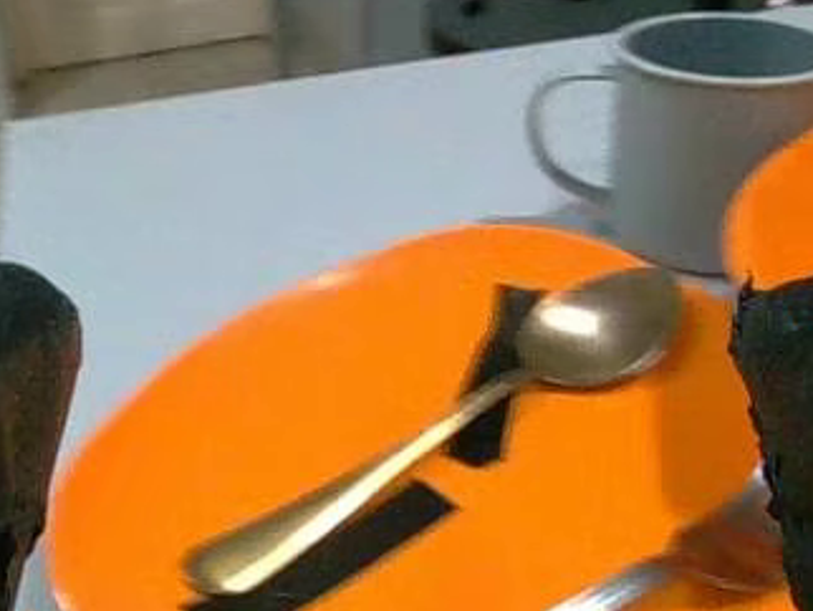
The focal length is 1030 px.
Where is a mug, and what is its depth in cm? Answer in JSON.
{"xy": [718, 87], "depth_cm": 35.1}
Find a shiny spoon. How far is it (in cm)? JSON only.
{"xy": [599, 332], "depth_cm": 32.3}
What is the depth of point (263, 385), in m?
0.333
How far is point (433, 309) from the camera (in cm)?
36.4
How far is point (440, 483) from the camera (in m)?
0.294
